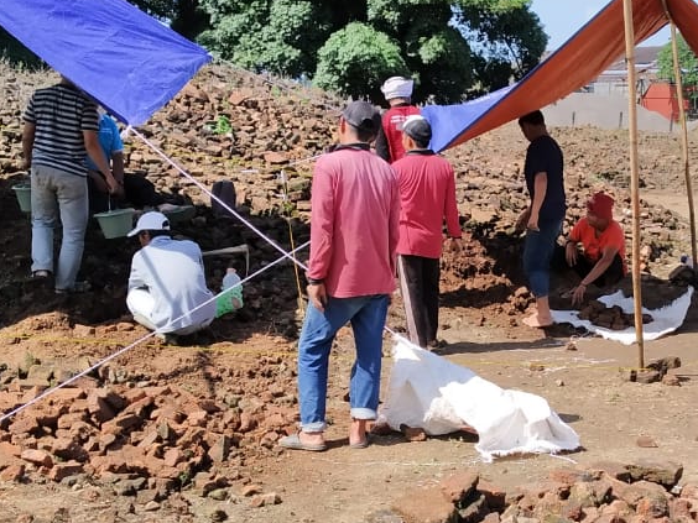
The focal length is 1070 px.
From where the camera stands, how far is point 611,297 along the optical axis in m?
8.89

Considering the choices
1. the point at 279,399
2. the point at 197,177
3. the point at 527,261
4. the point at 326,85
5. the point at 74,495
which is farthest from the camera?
the point at 326,85

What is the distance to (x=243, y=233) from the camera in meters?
8.72

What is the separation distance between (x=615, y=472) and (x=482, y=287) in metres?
4.89

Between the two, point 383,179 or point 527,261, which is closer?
point 383,179

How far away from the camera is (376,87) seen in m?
18.5

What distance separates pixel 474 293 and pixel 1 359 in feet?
13.3

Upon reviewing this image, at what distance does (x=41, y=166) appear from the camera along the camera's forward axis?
7160mm

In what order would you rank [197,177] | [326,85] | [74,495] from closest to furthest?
[74,495]
[197,177]
[326,85]

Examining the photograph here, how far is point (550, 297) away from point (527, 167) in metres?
1.54

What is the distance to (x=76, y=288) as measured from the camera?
742 centimetres

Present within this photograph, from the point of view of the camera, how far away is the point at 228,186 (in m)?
8.79

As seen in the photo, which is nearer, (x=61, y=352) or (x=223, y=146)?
(x=61, y=352)

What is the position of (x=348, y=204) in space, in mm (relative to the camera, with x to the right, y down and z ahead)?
(3, -281, 5344)

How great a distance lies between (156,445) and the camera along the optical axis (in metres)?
5.34

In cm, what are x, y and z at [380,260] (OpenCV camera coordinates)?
(16, -1, 545)

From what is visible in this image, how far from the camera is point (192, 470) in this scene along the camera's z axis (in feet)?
17.3

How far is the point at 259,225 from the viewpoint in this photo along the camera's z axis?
8984 mm

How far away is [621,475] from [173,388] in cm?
280

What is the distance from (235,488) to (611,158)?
18.2 meters

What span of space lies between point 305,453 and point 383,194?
1406mm

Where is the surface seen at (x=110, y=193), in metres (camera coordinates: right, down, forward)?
(-1.69, -0.48, 7.93)

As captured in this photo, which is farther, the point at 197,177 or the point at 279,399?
the point at 197,177
